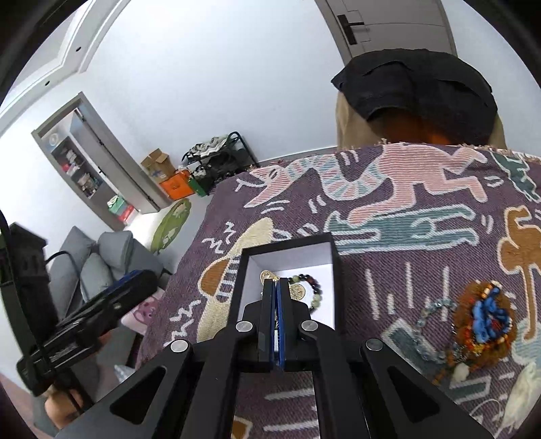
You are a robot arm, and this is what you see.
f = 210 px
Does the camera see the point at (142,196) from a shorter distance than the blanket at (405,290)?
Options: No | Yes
No

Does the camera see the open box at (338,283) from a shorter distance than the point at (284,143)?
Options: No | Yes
Yes

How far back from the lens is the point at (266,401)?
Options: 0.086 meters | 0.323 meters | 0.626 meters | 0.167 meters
0.167 meters

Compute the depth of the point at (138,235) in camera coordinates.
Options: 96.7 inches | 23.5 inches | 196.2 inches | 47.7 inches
96.7 inches

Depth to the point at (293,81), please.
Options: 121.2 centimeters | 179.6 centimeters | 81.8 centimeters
121.2 centimeters

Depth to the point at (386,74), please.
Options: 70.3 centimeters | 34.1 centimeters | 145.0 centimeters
34.1 centimeters

